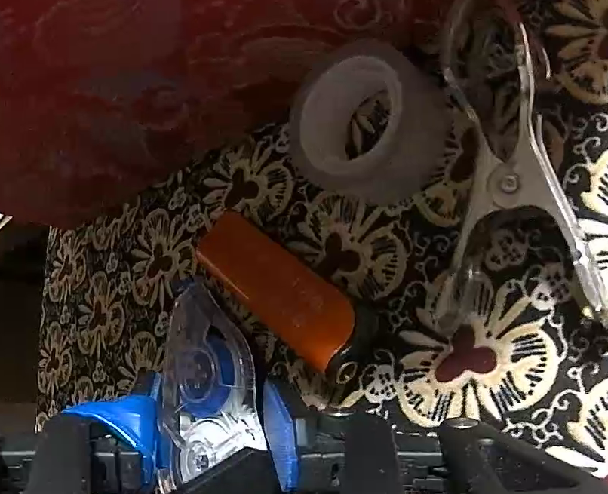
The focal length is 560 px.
- Compare the depth of the grey tape roll and point (109, 477). Which is farther? Answer 'unknown' if you can't see it.
- the grey tape roll
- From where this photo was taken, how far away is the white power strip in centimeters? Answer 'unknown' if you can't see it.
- unknown
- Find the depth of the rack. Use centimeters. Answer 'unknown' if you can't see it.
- unknown
